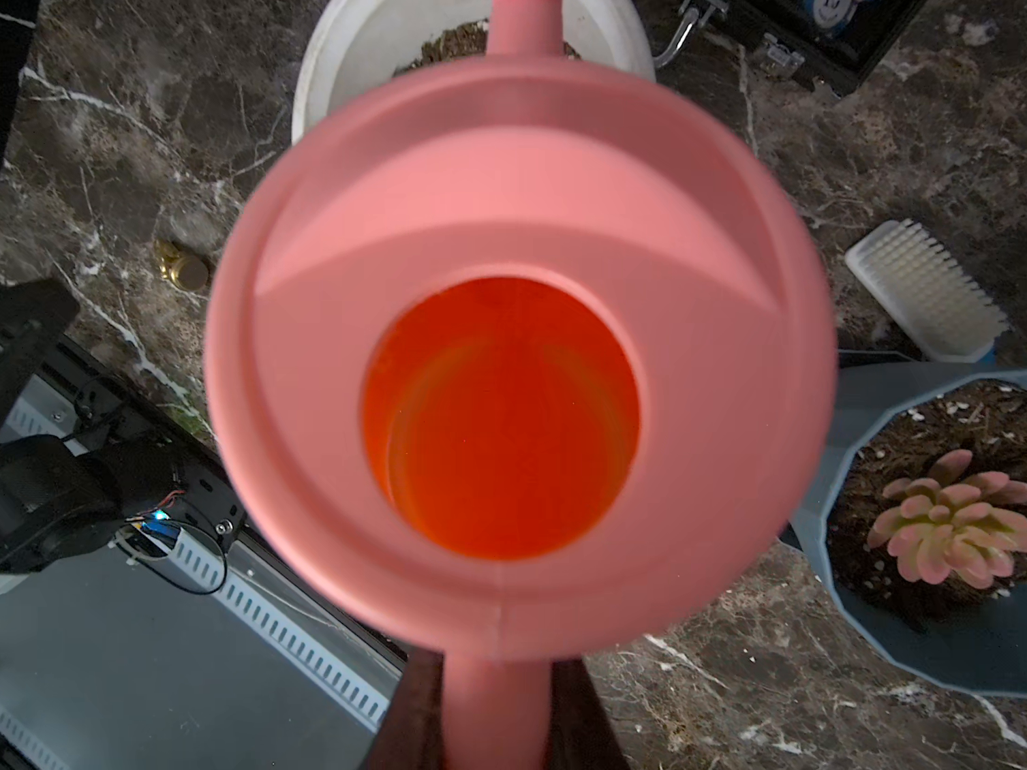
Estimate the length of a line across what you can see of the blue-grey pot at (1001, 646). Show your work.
Actual size: about 14.1 cm
Edges: (970, 364), (970, 691)
Apparent size = 691 - 364 = 327 px
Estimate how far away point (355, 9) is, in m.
0.200
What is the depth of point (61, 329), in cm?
17.8
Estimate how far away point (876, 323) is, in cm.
30.1
